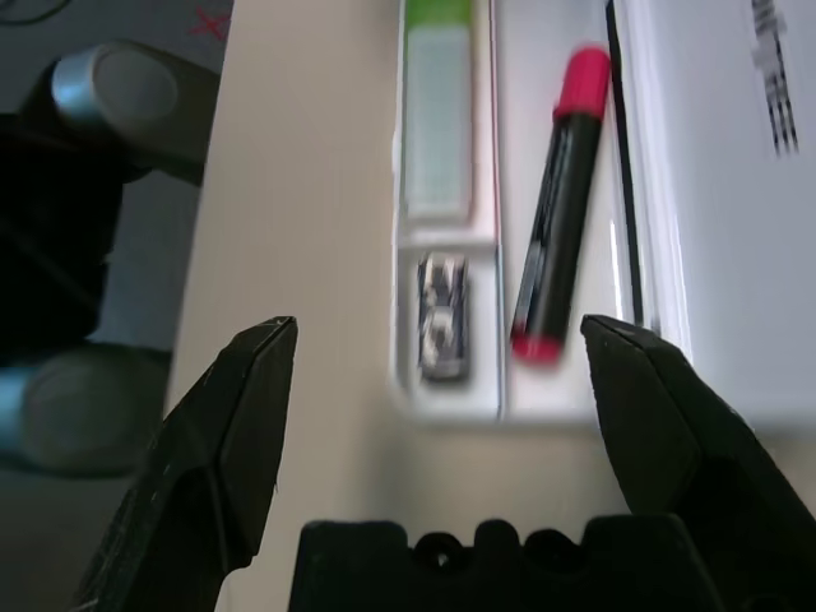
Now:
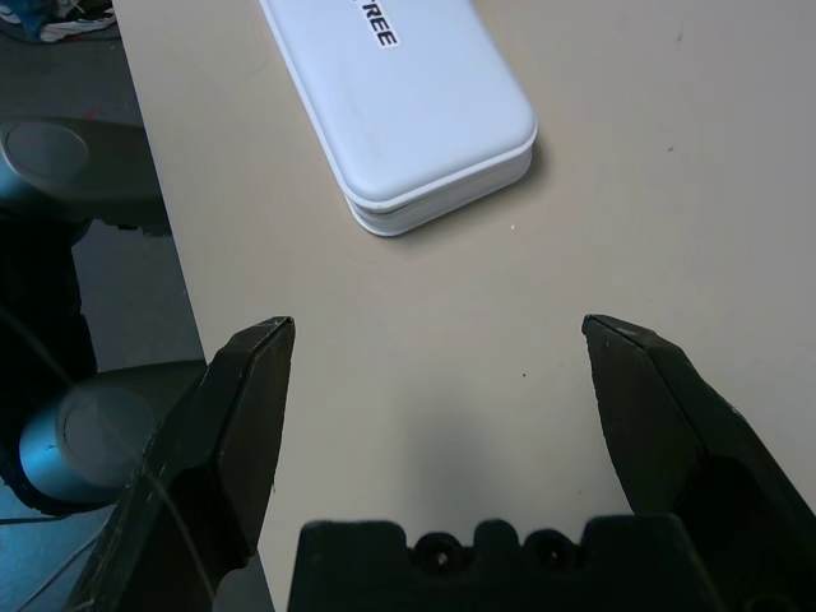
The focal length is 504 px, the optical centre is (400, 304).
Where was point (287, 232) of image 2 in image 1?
[312, 362]
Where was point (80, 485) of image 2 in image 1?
[25, 458]
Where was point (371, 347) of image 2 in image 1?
hidden
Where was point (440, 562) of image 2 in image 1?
on the gripper
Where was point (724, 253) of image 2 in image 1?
out of view
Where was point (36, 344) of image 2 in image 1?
[44, 287]
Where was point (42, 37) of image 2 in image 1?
out of view
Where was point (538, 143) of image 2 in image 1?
hidden
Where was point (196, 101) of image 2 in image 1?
[279, 147]
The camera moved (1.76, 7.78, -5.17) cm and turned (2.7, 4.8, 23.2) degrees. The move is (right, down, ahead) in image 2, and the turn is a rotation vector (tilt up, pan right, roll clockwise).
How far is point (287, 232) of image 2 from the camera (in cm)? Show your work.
Match in image 1: (312, 362)
Lens distortion: small
Corrected for the turn = (312, 362) rotated by (-2.7, -4.8, -23.2) degrees = (304, 426)
Parallax in y = 426 − 232 = 194 px
Pixels from centre = 426 − 304 = 122 px
Depth = (focal length × move down − pixels from centre × move ahead) ÷ parallax = (504 × 7.78 − 122 × (-5.17)) ÷ 194 = (3921.12 − (-630.74)) ÷ 194 = 4551.86 ÷ 194 = 23.5 cm
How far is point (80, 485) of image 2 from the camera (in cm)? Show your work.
Match in image 1: (25, 458)
Lens distortion: small
Corrected for the turn = (25, 458) rotated by (-2.7, -4.8, -23.2) degrees = (53, 652)
Parallax in y = 652 − 485 = 167 px
Pixels from centre = 652 − 304 = 348 px
Depth = (focal length × move down − pixels from centre × move ahead) ÷ parallax = (504 × 7.78 − 348 × (-5.17)) ÷ 167 = (3921.12 − (-1799.16)) ÷ 167 = 5720.28 ÷ 167 = 34.3 cm
